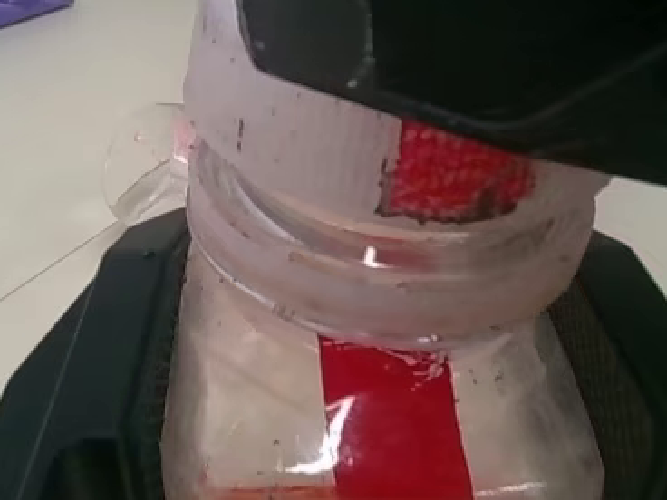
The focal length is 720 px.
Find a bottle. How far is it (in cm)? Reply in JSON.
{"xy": [379, 450], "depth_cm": 6.1}
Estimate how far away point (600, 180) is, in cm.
6.0
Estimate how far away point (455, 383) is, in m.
0.064
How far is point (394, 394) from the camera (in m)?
0.063
